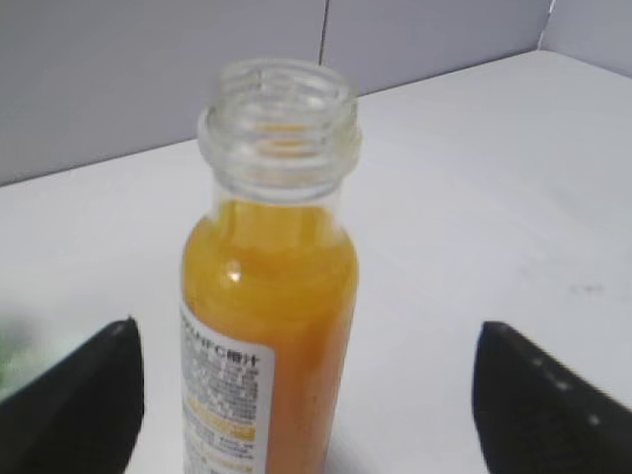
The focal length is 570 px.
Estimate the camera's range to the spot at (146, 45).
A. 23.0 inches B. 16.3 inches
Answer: B
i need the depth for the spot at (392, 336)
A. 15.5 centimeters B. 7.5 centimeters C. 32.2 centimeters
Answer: C
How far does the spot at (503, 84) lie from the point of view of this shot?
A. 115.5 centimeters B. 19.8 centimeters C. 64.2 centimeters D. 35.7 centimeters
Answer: C
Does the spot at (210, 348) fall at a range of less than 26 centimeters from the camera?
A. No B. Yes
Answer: B
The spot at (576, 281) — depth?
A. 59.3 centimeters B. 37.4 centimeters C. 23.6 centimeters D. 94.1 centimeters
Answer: B
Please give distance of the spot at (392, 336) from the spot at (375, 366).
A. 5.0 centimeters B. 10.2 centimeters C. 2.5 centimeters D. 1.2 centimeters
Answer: C
